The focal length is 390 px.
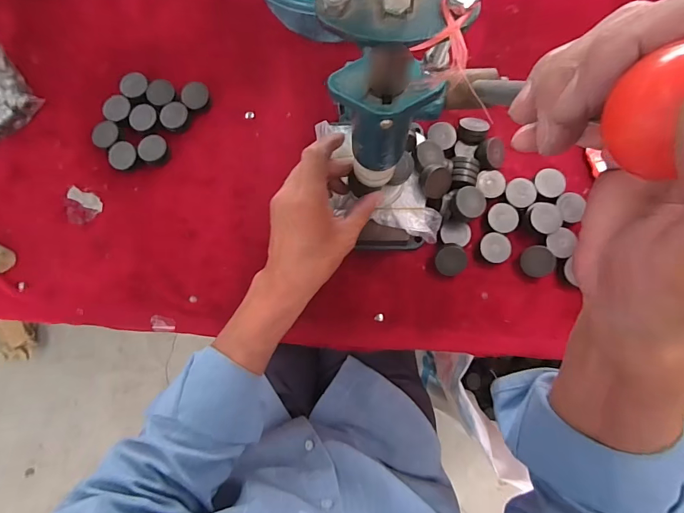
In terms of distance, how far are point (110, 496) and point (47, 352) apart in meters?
1.110

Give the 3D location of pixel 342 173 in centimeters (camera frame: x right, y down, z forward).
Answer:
(0.0, -7.8, 36.8)

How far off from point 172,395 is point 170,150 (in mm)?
276

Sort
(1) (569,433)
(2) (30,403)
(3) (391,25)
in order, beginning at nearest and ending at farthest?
1. (3) (391,25)
2. (1) (569,433)
3. (2) (30,403)

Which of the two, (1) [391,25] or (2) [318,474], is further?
(2) [318,474]

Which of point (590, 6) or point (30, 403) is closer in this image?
point (590, 6)

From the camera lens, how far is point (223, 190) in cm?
44.6

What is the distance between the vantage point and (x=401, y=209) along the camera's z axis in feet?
1.347

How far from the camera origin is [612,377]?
19.3 centimetres

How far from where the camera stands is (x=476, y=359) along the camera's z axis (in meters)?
0.597

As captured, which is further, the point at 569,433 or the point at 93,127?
the point at 93,127

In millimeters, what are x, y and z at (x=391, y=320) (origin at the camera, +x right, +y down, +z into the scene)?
(54, 70, 427)

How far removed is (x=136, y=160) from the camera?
1.474ft

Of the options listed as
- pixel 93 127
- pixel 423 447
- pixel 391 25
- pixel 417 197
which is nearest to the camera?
pixel 391 25

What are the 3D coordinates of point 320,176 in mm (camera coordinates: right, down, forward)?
(-18, -65, 322)

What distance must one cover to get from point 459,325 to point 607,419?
20.4 cm

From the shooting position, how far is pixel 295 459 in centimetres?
45.2

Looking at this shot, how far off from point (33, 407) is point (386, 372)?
3.921ft

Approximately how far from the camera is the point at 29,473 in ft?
3.675

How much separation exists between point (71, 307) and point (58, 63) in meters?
0.305

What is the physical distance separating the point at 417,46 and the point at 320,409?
1.470 ft

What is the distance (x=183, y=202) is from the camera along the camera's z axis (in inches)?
17.58

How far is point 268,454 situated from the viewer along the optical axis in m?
0.456
